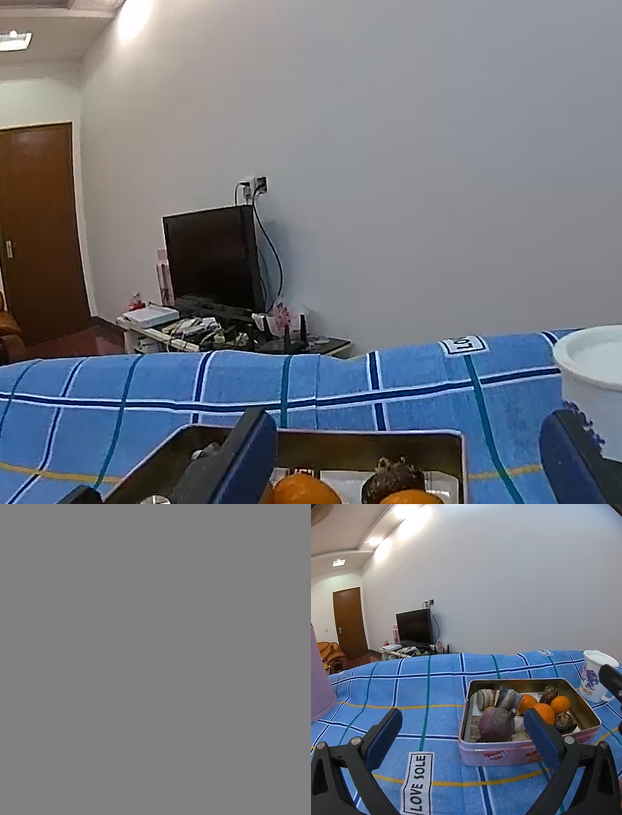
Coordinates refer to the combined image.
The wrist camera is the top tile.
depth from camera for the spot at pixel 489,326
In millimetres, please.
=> Around 1261 mm
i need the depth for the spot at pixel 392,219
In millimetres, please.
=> Around 1475 mm
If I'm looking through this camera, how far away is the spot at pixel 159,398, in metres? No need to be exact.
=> Around 0.38 m
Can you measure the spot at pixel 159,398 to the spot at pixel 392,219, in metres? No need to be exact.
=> Around 1.19 m
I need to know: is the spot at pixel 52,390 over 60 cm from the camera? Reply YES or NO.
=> NO
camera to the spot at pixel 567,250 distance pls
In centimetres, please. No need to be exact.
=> Around 106 cm
